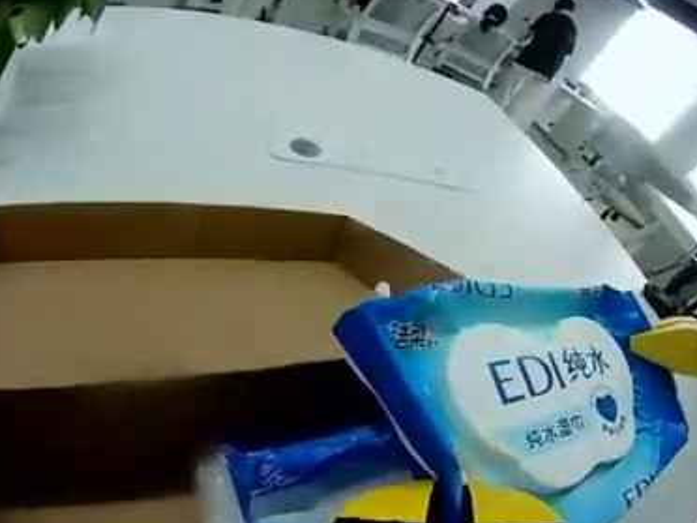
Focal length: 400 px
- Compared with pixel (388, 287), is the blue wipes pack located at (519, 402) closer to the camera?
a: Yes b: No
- a
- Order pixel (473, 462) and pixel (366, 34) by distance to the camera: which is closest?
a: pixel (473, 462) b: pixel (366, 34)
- a
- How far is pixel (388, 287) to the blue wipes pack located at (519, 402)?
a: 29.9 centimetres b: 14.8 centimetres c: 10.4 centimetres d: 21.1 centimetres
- b
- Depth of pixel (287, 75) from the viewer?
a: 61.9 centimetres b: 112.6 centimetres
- a
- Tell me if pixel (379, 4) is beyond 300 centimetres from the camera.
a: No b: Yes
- a
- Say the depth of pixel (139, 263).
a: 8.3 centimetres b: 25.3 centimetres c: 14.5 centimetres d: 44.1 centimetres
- b
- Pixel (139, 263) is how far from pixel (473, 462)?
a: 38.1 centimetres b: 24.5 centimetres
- b
